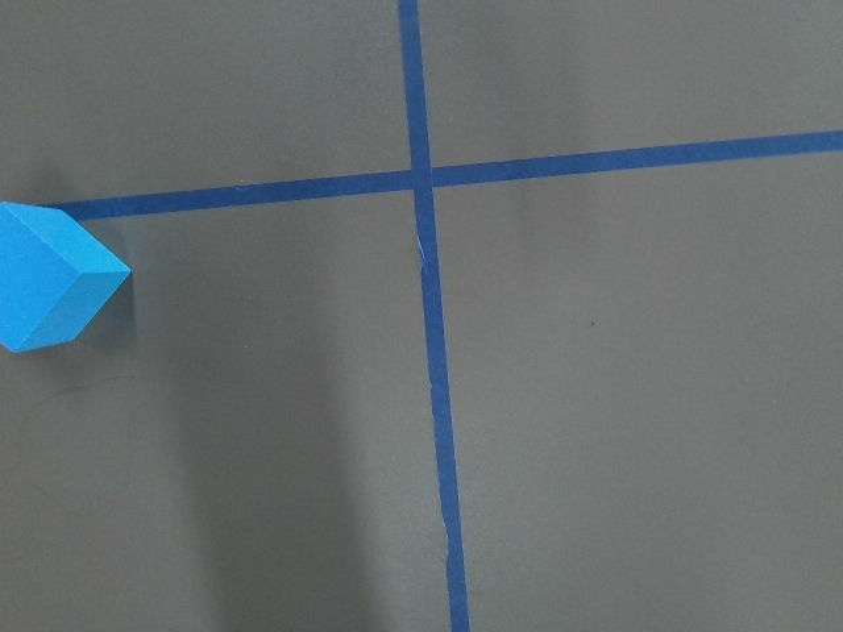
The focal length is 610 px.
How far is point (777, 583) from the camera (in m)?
0.340
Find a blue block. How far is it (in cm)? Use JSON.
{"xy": [46, 277], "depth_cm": 27.1}
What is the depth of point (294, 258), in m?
0.323
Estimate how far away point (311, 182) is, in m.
0.319
